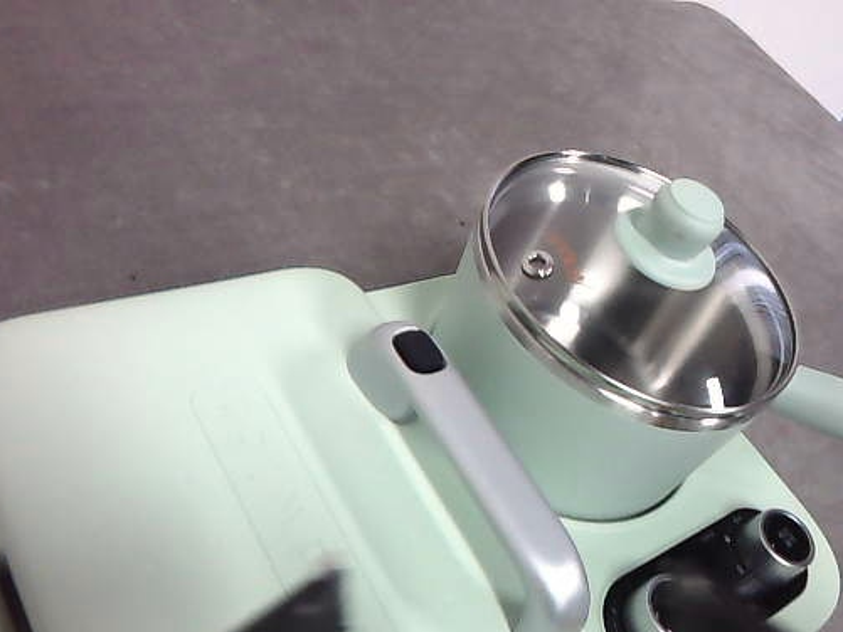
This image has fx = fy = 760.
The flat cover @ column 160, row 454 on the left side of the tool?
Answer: Yes
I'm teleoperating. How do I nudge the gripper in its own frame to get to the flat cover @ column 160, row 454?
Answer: 12.5 cm to the left; 4.2 cm down; 14.5 cm forward
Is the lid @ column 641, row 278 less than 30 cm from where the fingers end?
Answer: Yes
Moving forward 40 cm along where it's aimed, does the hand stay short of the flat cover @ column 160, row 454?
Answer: No
